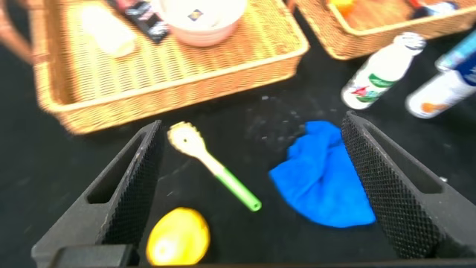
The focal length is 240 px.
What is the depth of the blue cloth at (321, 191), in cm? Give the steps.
Physical span: about 13.1 cm
Edge pixels: (299, 138), (335, 226)
Apparent span = sqrt((335 - 299)^2 + (226 - 138)^2) = 95 px
Distance from the camera = focal length * physical span / apparent span = 240 * 13.1 / 95 = 33.1 cm
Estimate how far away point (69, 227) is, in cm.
6.7
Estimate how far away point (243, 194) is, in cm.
33.7
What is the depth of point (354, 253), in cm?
32.9
